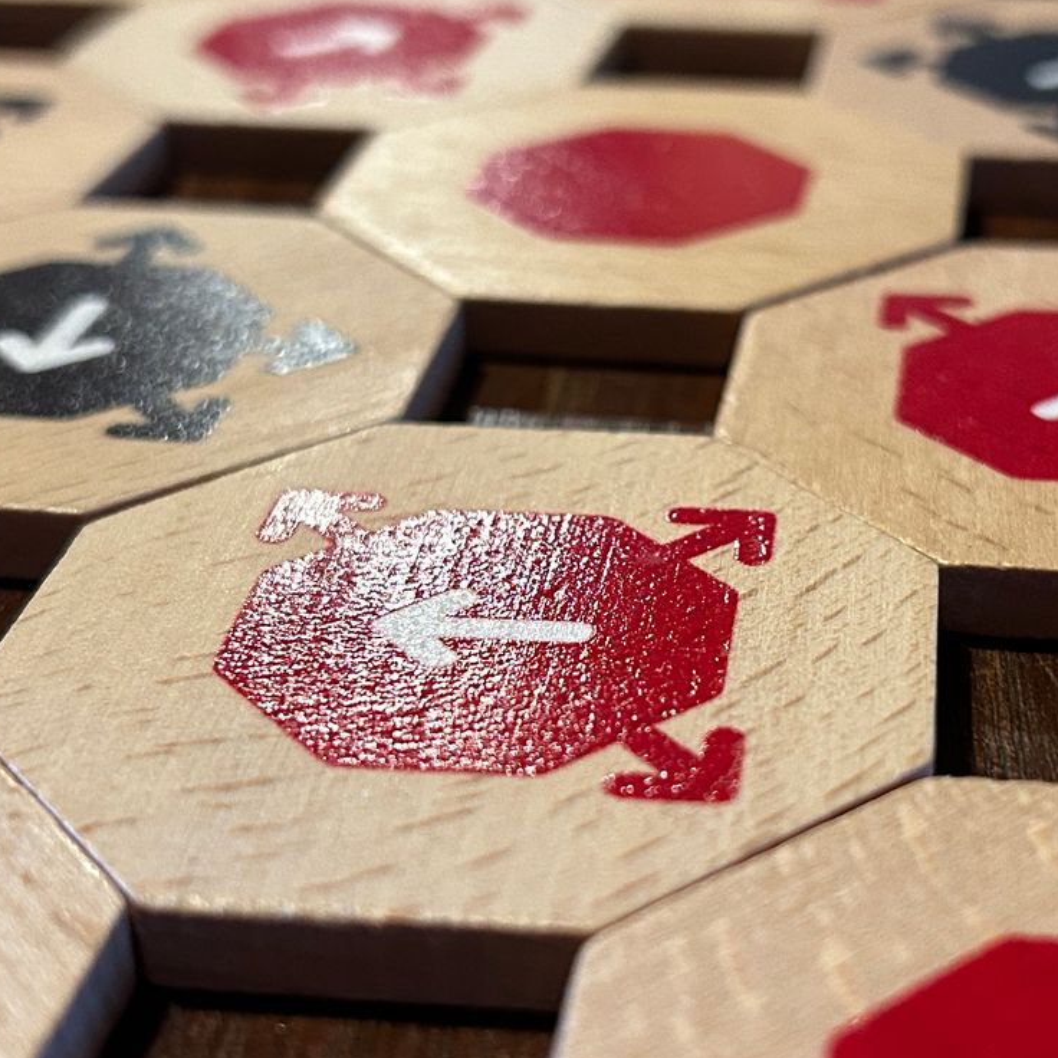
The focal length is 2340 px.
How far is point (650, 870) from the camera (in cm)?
9.1
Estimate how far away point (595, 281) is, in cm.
13.9
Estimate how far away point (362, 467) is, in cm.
11.9
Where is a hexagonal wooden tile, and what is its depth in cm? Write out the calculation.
Pixel: (457, 696)
Endpoints: (9, 756), (932, 636)
Size in the image = sqrt((932 - 9)^2 + (756 - 636)^2) = 931 px
True size ≈ 4.0 cm
Depth = focal length * true size / size in the image = 2340 * 4.0 / 931 = 10.1 cm
